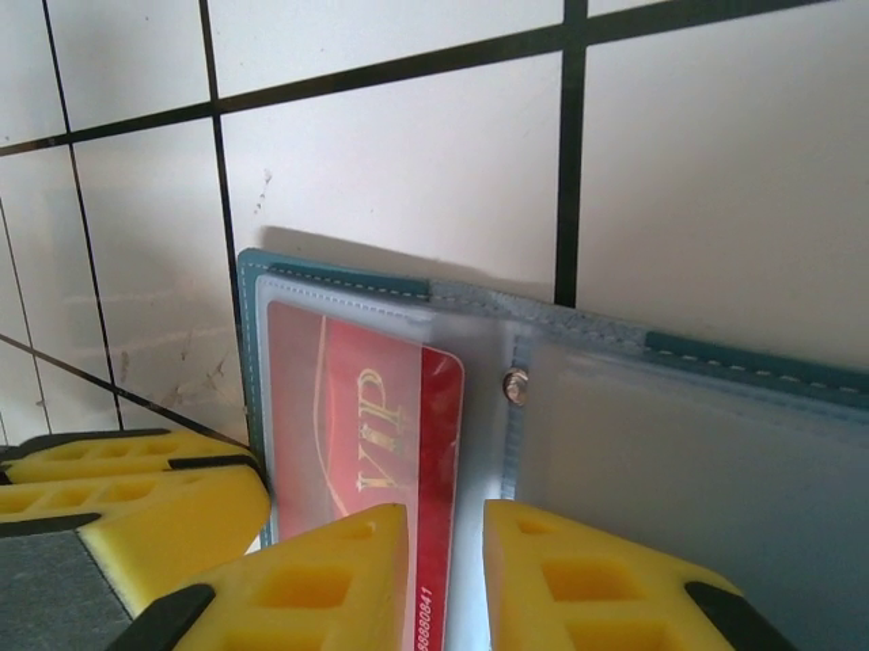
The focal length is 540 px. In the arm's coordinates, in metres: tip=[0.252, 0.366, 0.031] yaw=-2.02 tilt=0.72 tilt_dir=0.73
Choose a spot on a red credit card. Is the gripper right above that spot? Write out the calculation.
Red credit card: pixel (367, 400)
Where the gripper would land: (469, 511)
Error right in the picture ~ -0.023 m
Error up in the picture ~ 0.018 m
Picture right, in the arm's axes = (cos(yaw), sin(yaw)) = (cos(-2.02), sin(-2.02)) = (-0.434, -0.901)
Picture up, in the arm's axes = (-sin(yaw), cos(yaw)) = (0.901, -0.434)
Move = error right * picture right + error up * picture up = -0.023 * (-0.434, -0.901) + 0.018 * (0.901, -0.434) = (0.026, 0.013) m
Target = tip + move = (0.252, 0.366) + (0.026, 0.013) = (0.278, 0.379) m
Distance to move = sqrt(0.026**2 + 0.013**2) = 0.029 m
Lined up (within 0.02 m)? 0.029 >= 0.02, so no
